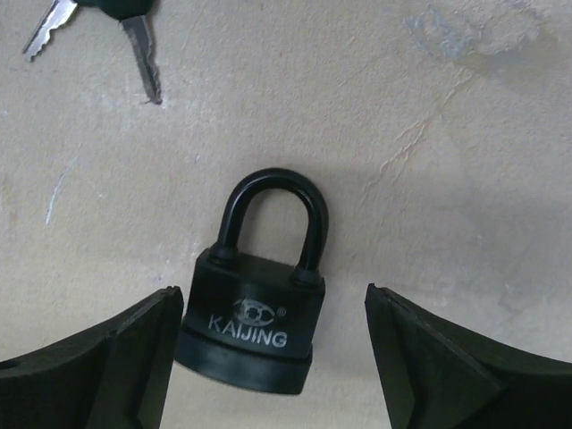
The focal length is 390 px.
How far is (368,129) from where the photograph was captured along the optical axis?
153 mm

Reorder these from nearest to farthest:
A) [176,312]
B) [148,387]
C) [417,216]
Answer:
[148,387]
[176,312]
[417,216]

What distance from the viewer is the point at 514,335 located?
0.568 ft

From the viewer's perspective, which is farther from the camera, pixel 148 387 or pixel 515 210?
pixel 515 210

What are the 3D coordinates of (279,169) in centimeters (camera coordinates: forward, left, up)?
(15.0, 0.3, 1.7)

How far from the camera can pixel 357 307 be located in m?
0.174

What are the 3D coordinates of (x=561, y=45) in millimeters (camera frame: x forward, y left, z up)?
(140, -99, 61)

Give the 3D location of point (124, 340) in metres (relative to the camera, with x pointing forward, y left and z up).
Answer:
(0.092, 0.039, -0.030)

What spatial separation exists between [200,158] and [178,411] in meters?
0.132

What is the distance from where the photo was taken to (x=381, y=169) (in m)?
0.157

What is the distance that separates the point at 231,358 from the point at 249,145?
8.6cm

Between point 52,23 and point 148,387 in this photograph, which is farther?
point 52,23

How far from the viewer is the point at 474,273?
16.7 centimetres

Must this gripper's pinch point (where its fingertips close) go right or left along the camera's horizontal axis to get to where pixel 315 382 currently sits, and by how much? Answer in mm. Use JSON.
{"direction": "right", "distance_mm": 19}

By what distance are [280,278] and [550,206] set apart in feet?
0.369

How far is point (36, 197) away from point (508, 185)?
0.657 feet

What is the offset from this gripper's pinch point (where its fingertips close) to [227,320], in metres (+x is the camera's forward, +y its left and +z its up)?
(0.005, 0.018, -0.004)

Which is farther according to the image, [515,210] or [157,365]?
[515,210]

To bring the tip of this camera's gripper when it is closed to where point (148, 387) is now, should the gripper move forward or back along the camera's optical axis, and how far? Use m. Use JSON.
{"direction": "back", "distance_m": 0.037}

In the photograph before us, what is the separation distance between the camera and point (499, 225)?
0.160m

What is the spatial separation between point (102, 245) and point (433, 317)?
0.142 metres

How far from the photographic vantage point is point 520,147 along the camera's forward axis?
15.1 centimetres

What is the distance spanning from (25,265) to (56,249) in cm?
1.9

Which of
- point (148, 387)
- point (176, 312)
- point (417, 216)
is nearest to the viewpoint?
point (148, 387)

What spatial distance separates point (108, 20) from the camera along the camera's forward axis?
14.7 cm

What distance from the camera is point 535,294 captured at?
167 millimetres

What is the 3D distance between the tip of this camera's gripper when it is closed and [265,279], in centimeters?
1.3
